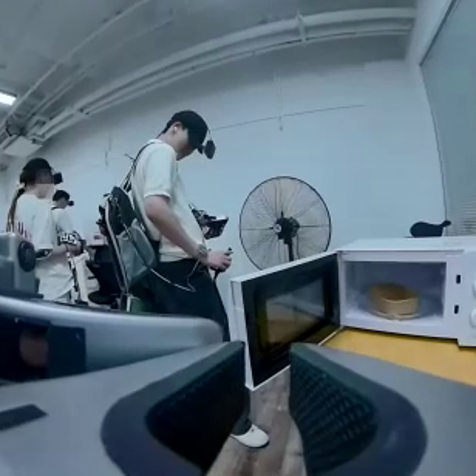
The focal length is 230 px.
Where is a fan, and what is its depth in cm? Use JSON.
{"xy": [283, 224], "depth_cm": 176.3}
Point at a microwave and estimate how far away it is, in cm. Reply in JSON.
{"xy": [431, 288], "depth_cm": 62.9}
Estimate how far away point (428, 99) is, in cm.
165.6
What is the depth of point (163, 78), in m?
2.05
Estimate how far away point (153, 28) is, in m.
1.86
